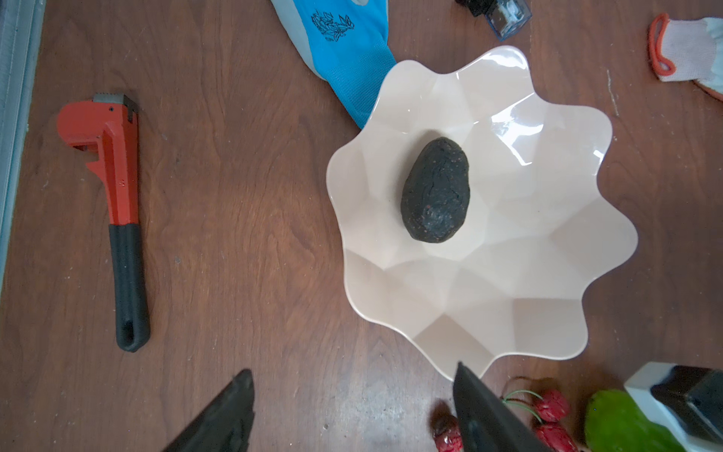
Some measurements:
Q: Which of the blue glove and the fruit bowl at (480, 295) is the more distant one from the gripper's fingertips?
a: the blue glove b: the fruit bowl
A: a
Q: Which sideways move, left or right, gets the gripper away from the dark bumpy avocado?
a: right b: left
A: b
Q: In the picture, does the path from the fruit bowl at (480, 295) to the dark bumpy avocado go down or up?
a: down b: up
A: b
